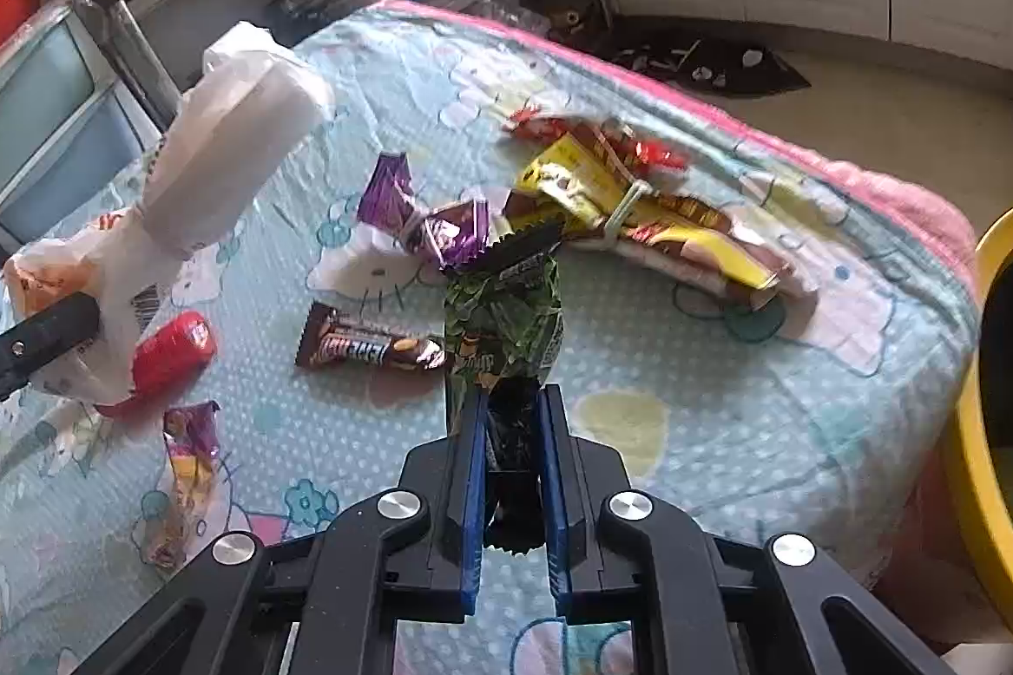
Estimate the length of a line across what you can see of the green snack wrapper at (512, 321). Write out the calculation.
True span ≈ 2.7 cm
Edges: (445, 323), (562, 321)
Span in the image = √((562 − 445)² + (323 − 321)²) = 117 px
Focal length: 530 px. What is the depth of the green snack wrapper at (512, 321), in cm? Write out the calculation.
Depth = focal length × true span ÷ span in the image = 530 × 2.7 ÷ 117 = 12.2 cm
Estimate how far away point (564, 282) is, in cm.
22.2
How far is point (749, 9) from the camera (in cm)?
122.1
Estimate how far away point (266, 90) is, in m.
0.147
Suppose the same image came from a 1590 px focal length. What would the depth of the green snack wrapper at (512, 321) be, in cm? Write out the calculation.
Depth = focal length × true span ÷ span in the image = 1590 × 2.7 ÷ 117 = 36.7 cm
